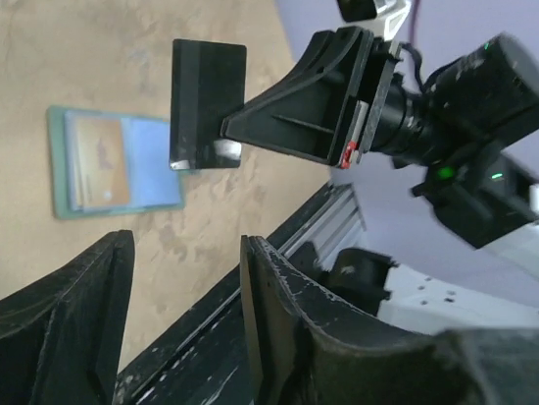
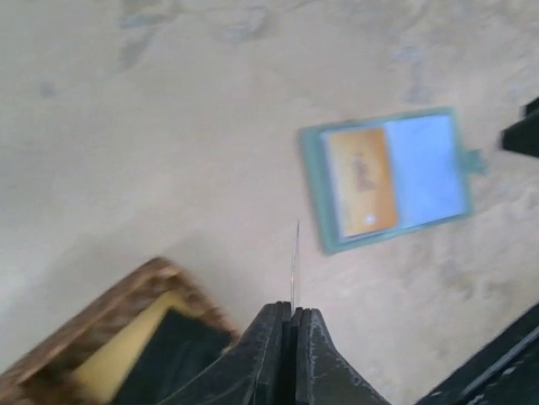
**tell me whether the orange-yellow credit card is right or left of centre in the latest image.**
Right

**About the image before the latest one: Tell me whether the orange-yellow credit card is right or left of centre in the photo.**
Left

